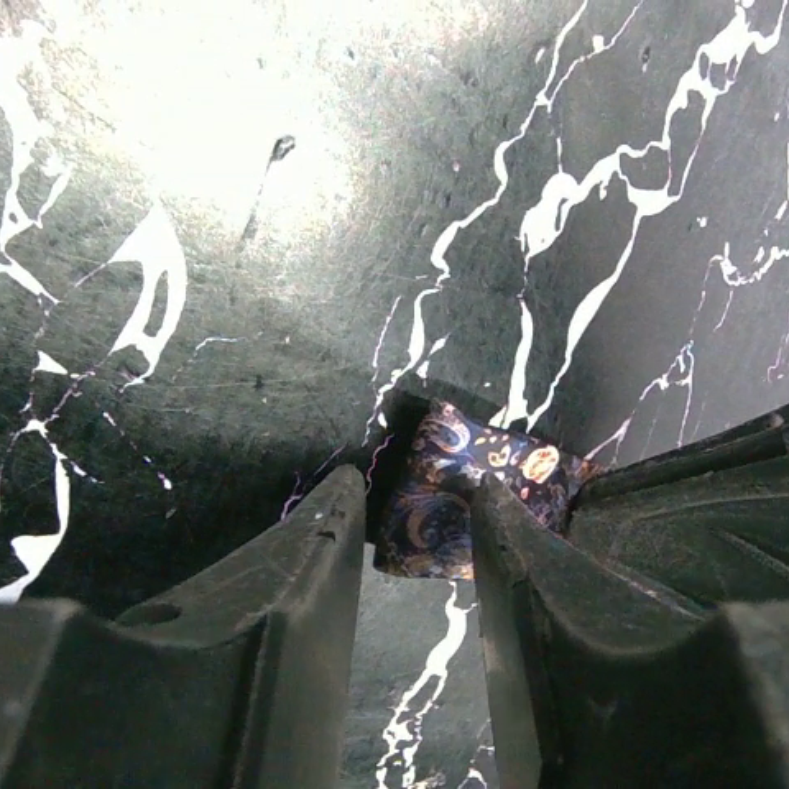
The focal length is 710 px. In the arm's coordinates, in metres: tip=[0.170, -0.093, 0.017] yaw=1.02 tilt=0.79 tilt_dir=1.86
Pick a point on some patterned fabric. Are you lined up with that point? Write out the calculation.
Patterned fabric: at (464, 451)
Spot straight below the gripper: (409, 483)
Gap right in the picture ≈ 0.012 m
Gap up in the picture ≈ 0.006 m
Picture right, in the arm's axes = (cos(yaw), sin(yaw)) = (cos(1.02), sin(1.02)) = (0.523, 0.852)
Picture up, in the arm's axes = (-sin(yaw), cos(yaw)) = (-0.852, 0.523)
Move = gap right × picture right + gap up × picture up = 0.012 × (0.523, 0.852) + 0.006 × (-0.852, 0.523) = (0.001, 0.013) m
New position = tip + move = (0.170, -0.093) + (0.001, 0.013) = (0.171, -0.080) m
Distance to move = √(0.001² + 0.013²) = 0.013 m
Lined up (within 0.02 m)? 0.013 < 0.02, so yes
